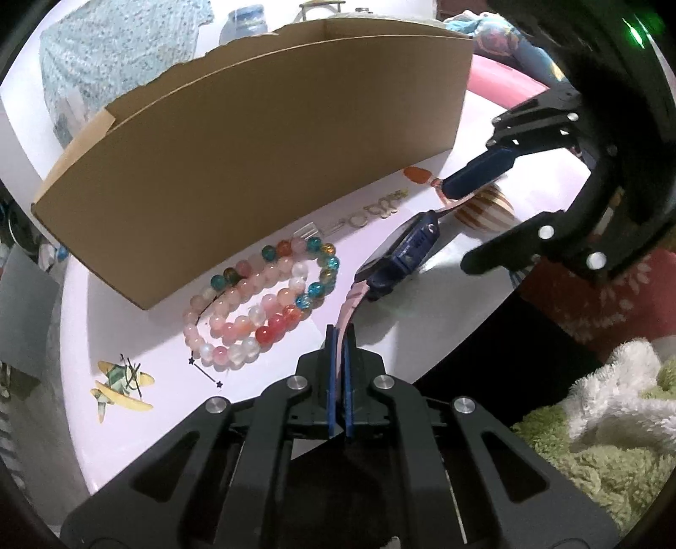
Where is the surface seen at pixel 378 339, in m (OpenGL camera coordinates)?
(0.020, -0.035, -0.127)

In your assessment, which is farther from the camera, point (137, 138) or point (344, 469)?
point (344, 469)

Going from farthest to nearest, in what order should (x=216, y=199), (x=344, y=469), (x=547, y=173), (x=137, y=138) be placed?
(x=547, y=173) > (x=216, y=199) > (x=344, y=469) > (x=137, y=138)

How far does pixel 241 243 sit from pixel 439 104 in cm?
16.4

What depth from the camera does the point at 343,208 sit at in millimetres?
174

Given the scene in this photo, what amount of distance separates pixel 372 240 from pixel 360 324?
5.5cm

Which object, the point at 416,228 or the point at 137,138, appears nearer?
the point at 137,138

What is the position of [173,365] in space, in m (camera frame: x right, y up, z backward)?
(-0.098, -0.057, -0.122)

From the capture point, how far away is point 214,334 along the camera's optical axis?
0.435 feet

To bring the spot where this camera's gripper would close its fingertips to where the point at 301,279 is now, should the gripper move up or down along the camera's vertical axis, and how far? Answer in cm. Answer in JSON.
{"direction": "up", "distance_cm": 2.9}

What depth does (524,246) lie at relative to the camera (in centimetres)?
10.5

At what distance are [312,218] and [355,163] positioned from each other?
0.046 meters

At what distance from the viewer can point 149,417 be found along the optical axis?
0.341ft

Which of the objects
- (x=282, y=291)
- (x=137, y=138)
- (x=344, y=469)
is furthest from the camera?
(x=282, y=291)

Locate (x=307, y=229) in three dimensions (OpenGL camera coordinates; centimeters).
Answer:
(-2.1, 2.6, -16.6)

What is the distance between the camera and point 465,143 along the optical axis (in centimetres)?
21.3

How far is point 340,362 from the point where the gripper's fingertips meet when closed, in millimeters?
36

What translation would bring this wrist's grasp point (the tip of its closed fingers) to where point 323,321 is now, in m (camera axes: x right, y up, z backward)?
(-0.008, 0.008, -0.003)

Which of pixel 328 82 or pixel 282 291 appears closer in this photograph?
pixel 328 82

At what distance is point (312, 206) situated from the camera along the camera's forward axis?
0.164 metres

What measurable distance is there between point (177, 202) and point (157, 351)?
0.307ft

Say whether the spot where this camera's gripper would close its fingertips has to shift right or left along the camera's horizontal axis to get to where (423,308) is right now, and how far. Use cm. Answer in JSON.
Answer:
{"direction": "right", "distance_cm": 4.5}

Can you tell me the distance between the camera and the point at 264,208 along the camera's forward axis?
0.469 feet

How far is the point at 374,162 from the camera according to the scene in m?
0.161

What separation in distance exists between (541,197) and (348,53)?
0.195 meters

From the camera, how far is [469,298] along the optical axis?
13.4cm

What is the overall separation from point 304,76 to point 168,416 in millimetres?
188
